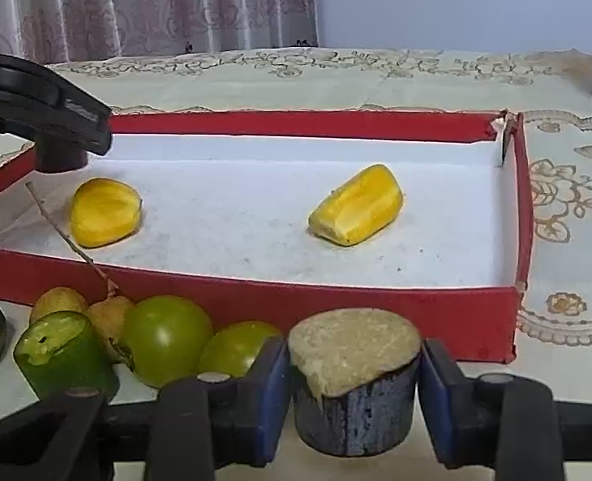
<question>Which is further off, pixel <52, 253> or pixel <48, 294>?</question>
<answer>In terms of distance to the camera, between pixel <52, 253> and pixel <48, 294> the larger belongs to pixel <52, 253>.</answer>
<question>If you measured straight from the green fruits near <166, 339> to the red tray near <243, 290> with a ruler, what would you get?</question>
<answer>From the green fruits near <166, 339> to the red tray near <243, 290> it is 0.035 m.</answer>
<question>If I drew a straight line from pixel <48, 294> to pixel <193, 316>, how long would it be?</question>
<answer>From pixel <48, 294> to pixel <193, 316> it is 0.073 m.</answer>
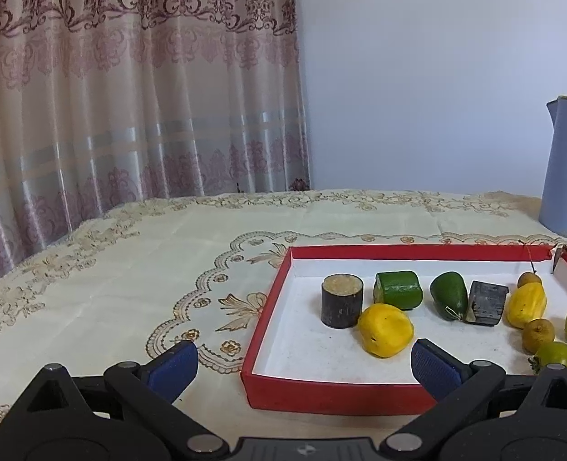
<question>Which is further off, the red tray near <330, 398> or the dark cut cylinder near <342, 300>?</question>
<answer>In terms of distance to the camera, between the red tray near <330, 398> and the dark cut cylinder near <342, 300> the larger belongs to the dark cut cylinder.</answer>
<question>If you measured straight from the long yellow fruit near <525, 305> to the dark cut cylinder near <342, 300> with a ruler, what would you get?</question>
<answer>From the long yellow fruit near <525, 305> to the dark cut cylinder near <342, 300> it is 0.166 m.</answer>
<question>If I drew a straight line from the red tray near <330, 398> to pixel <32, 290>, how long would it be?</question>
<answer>From the red tray near <330, 398> to pixel <32, 290> it is 0.443 m.</answer>
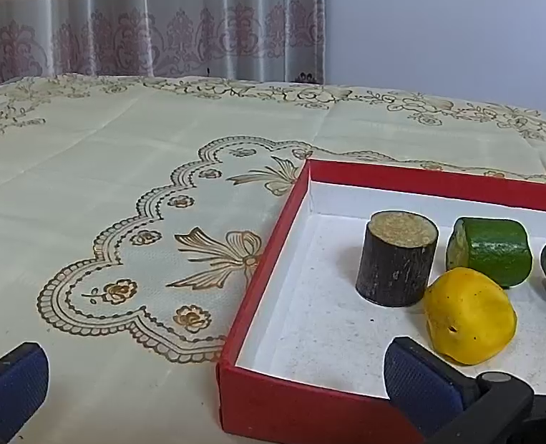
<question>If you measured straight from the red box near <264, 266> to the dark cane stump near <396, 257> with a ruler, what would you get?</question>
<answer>From the red box near <264, 266> to the dark cane stump near <396, 257> it is 0.060 m.</answer>
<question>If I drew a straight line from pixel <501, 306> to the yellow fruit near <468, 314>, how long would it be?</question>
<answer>From pixel <501, 306> to the yellow fruit near <468, 314> it is 0.022 m.</answer>
